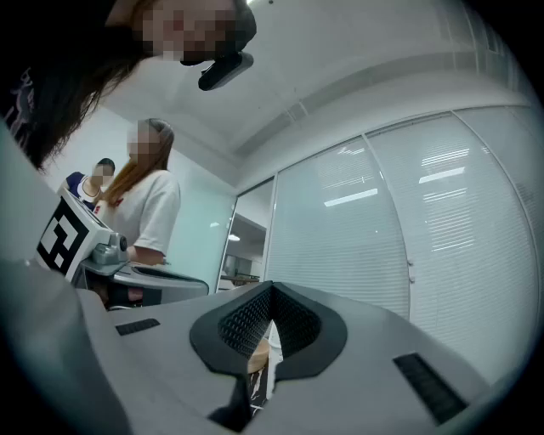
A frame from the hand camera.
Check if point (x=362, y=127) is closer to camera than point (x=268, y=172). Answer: Yes.
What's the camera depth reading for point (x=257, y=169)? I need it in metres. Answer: 1.97 meters.
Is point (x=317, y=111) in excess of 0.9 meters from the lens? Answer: Yes.
